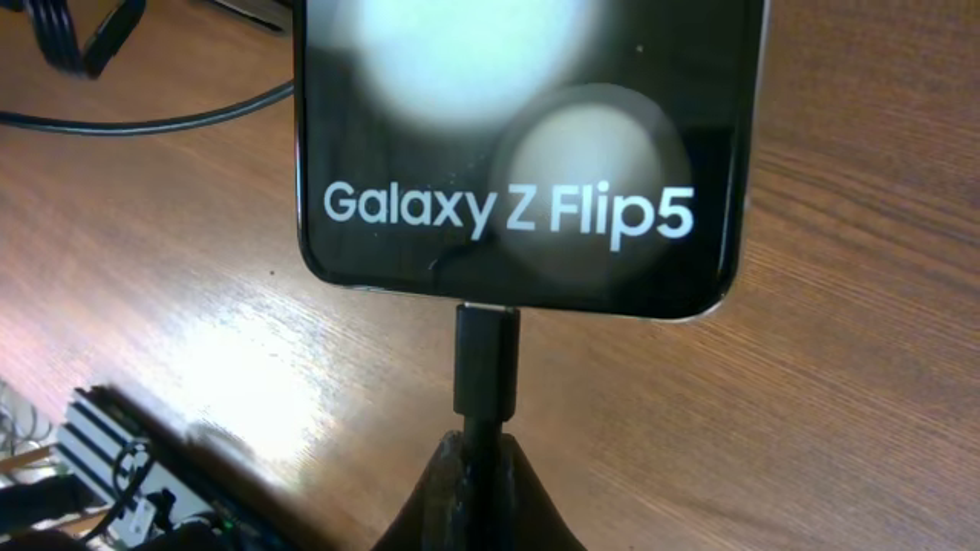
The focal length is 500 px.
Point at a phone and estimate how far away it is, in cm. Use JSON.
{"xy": [525, 129], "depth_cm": 7.4}
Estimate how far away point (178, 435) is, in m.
0.402
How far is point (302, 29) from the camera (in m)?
0.082
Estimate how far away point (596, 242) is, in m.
0.072
